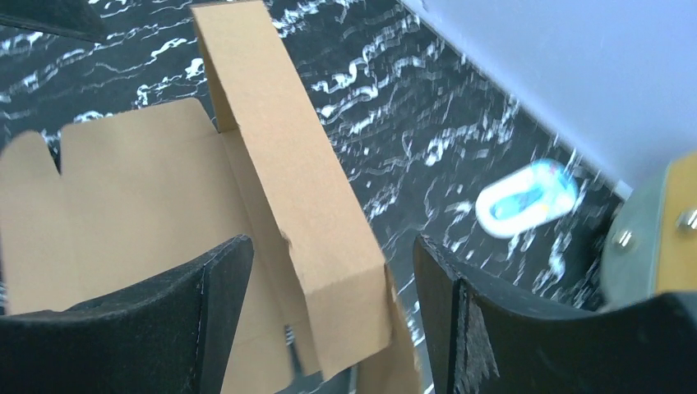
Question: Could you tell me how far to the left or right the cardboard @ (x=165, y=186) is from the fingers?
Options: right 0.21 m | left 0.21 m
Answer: left 0.21 m

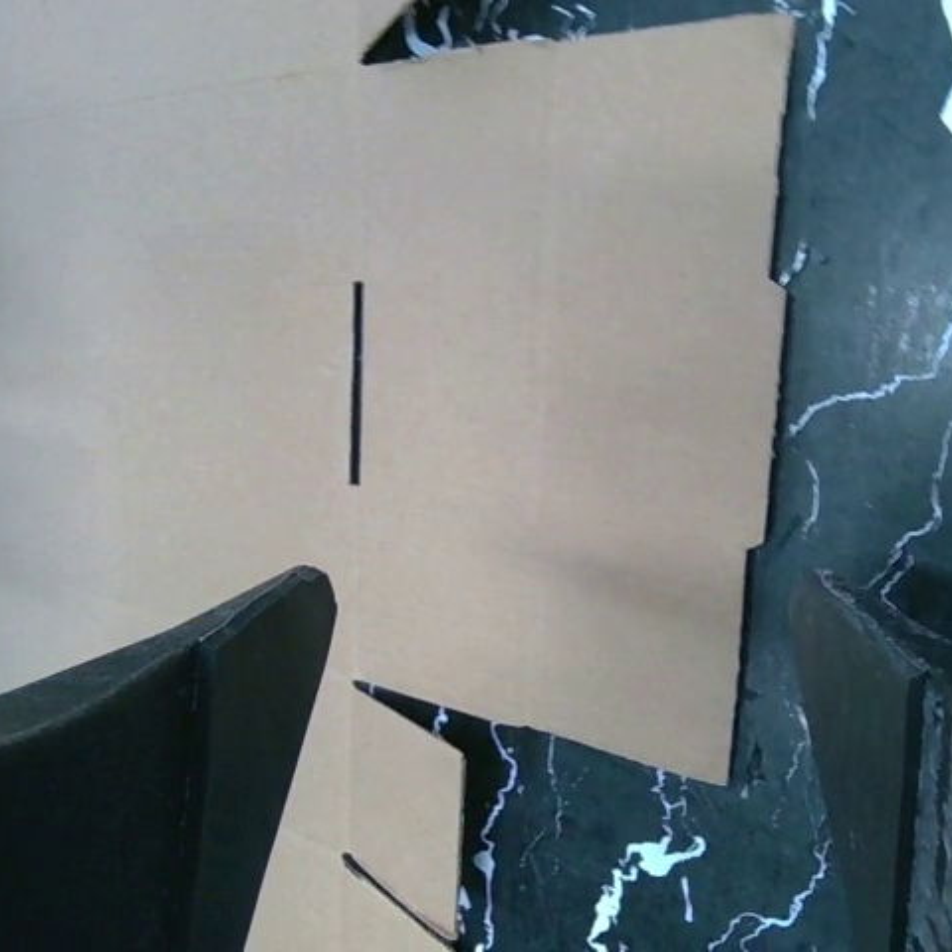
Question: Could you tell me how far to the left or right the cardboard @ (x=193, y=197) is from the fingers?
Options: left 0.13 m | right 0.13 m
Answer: left 0.13 m

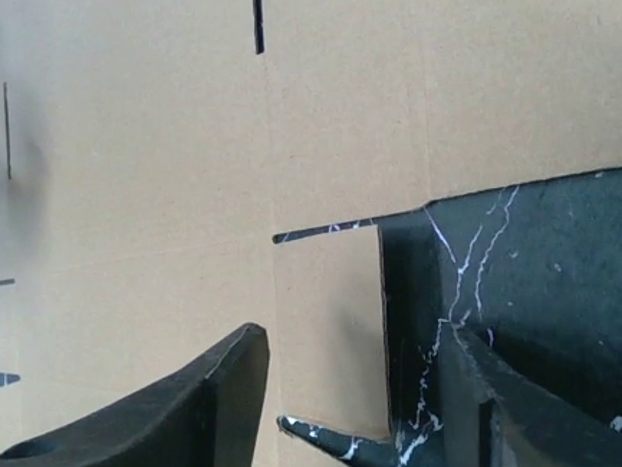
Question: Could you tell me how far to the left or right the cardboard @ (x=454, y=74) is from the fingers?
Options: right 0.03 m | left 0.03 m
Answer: right 0.03 m

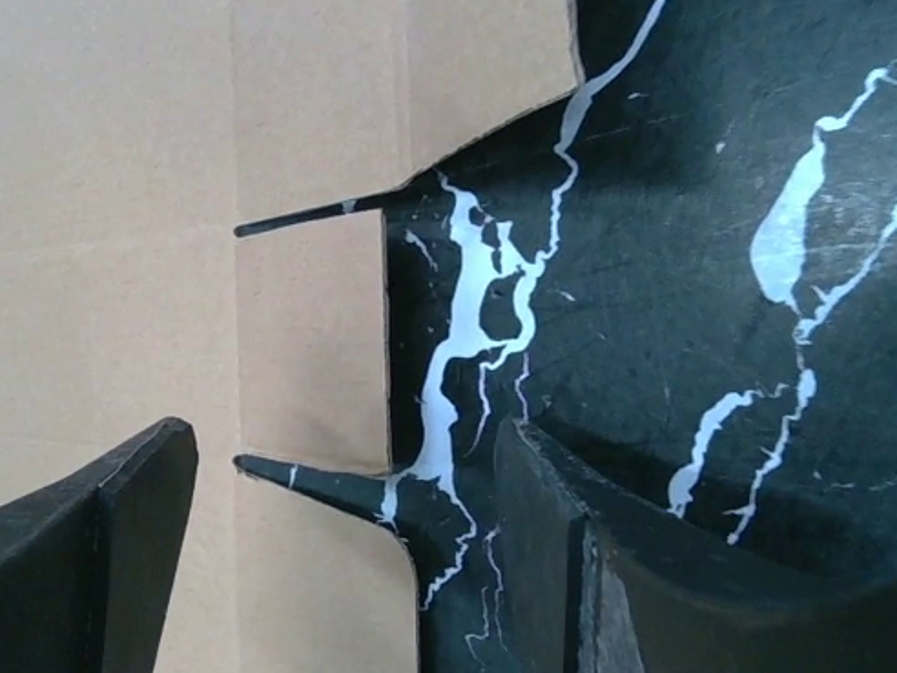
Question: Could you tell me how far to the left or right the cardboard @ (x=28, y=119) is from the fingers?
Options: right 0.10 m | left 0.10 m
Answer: left 0.10 m

